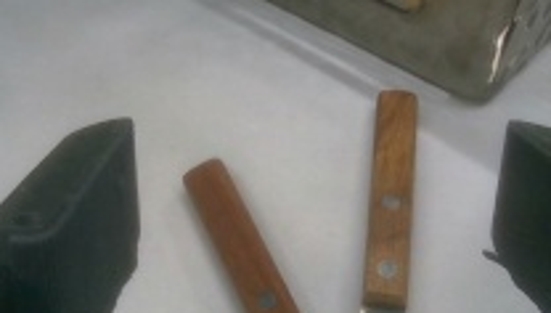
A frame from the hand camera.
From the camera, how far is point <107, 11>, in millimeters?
about 302 mm

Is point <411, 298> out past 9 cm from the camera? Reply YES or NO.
YES

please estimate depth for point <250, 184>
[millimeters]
about 219 mm

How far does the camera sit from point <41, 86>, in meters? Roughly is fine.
about 0.26 m

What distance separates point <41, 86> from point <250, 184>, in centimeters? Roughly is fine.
about 12 cm

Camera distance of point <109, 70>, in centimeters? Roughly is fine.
about 27 cm

